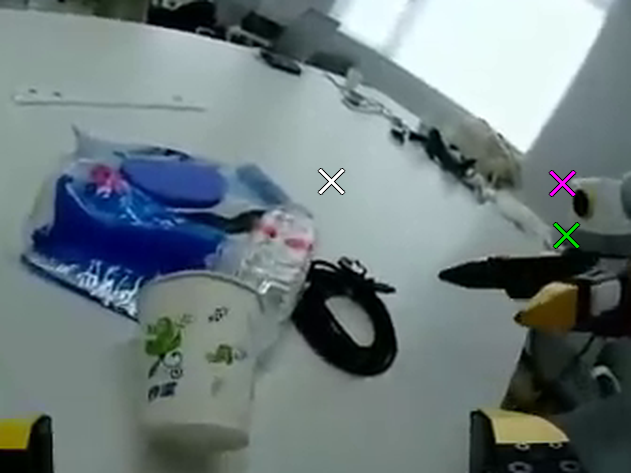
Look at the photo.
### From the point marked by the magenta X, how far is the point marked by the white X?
The distance separating the point marked by the magenta X and the point marked by the white X is roughly 203.8 cm.

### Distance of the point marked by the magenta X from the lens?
From the look of it, the point marked by the magenta X is 201.3 cm from the camera.

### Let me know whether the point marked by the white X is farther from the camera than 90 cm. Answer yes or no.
No.

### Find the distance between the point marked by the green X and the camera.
The image puts the point marked by the green X at a depth of 31.0 cm.

